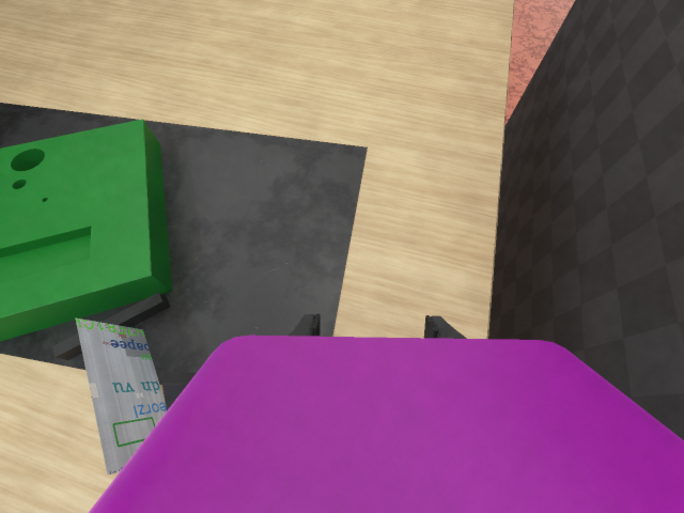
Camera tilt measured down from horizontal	62 degrees
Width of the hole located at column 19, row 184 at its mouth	0.4 in
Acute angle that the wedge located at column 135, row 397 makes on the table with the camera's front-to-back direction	31 degrees
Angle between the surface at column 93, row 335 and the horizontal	77 degrees
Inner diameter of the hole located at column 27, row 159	1.1 in
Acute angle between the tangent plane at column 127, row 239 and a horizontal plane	0 degrees
